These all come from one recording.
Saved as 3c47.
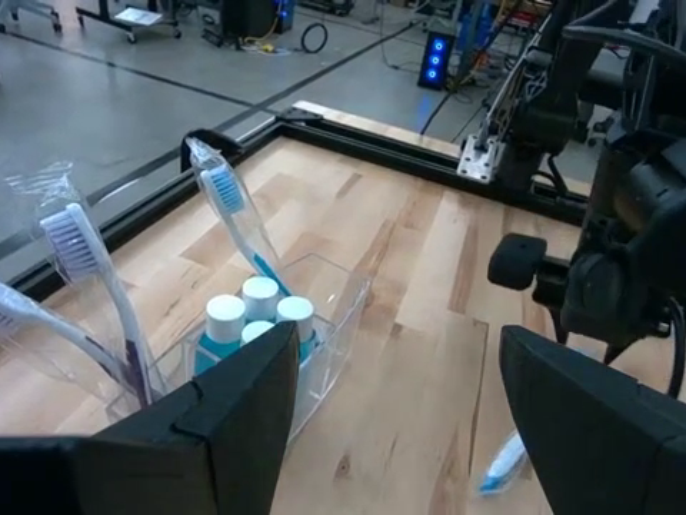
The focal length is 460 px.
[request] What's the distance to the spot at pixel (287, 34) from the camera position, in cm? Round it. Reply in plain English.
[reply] 480 cm from the camera.
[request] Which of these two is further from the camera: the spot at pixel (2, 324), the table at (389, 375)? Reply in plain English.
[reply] The table at (389, 375) is deeper.
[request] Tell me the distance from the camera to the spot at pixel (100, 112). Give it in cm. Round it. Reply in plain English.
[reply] Its depth is about 273 cm.
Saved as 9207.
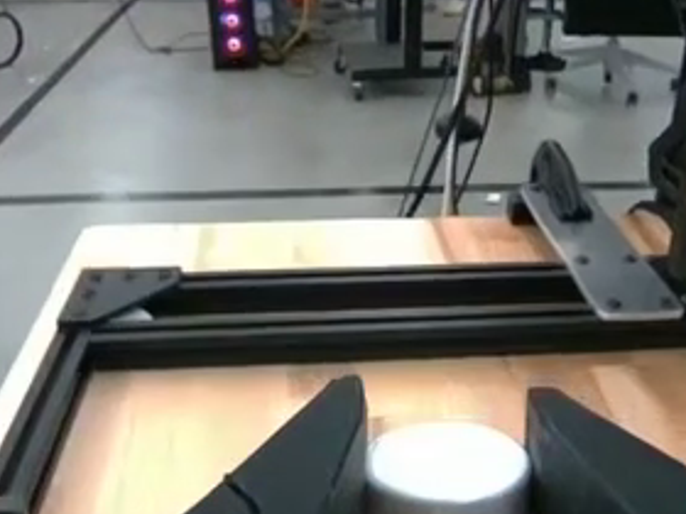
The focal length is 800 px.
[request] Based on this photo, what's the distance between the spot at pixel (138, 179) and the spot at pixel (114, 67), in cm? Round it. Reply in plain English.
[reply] Just about 143 cm.
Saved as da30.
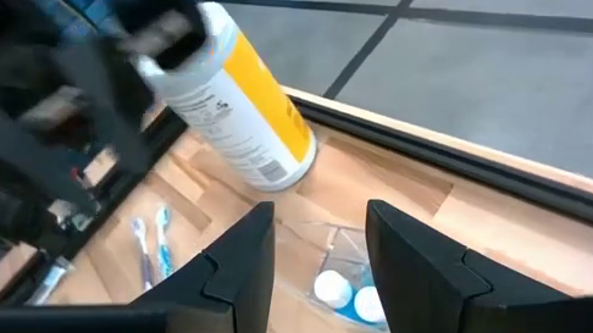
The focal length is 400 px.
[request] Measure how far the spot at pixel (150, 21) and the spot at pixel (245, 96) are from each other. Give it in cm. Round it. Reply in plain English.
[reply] My estimate is 18 cm.
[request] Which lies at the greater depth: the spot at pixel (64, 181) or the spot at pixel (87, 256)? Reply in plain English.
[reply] The spot at pixel (87, 256), it's more distant.
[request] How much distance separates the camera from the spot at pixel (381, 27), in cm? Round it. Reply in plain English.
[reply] 198 cm.
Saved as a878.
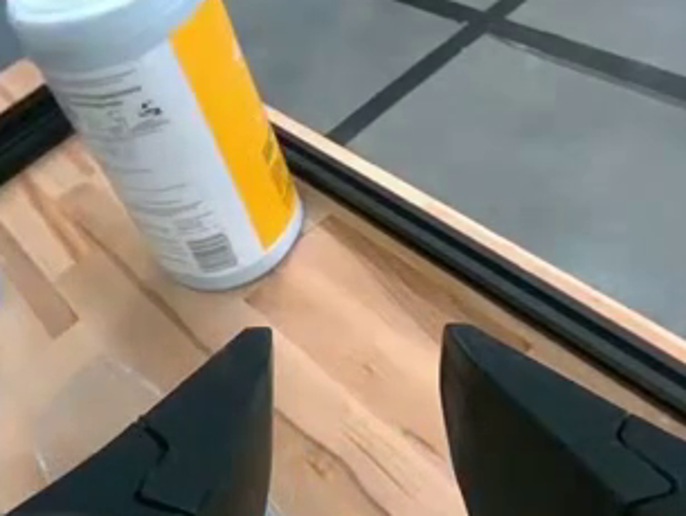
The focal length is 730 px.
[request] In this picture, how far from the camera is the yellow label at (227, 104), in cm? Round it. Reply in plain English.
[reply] Its depth is about 40 cm.
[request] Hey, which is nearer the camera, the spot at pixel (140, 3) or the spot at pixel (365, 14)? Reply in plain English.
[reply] That would be the spot at pixel (140, 3).
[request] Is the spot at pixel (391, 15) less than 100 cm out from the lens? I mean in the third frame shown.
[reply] No.
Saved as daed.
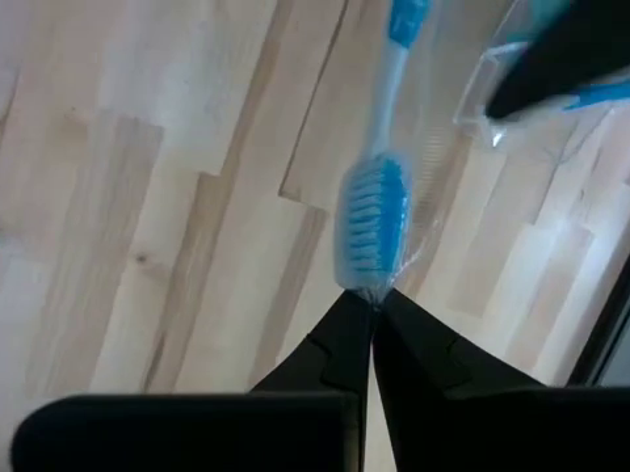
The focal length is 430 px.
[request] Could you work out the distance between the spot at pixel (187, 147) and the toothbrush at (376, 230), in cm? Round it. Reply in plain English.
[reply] They're about 24 cm apart.
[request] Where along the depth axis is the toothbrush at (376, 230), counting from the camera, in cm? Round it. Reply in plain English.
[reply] Looks like 9 cm.
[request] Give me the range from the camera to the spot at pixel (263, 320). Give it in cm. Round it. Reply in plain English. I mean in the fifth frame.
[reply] Maybe 34 cm.
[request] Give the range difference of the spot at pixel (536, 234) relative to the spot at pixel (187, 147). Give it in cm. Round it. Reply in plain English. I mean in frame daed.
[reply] by 8 cm
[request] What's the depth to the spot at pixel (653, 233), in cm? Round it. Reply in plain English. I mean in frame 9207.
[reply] The depth is 57 cm.
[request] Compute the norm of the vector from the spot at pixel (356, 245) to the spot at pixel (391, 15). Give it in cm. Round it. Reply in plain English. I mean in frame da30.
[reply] Around 185 cm.
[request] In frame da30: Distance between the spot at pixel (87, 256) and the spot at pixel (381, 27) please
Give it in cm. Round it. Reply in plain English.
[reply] Approximately 177 cm.
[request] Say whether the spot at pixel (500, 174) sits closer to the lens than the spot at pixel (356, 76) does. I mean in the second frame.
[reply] Yes.
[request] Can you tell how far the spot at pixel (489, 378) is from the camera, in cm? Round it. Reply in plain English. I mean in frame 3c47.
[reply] I'd estimate 39 cm.
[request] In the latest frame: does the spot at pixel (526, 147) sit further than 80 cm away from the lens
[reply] No.
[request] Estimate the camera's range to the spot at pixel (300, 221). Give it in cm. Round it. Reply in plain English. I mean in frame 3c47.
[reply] Somewhere near 54 cm.
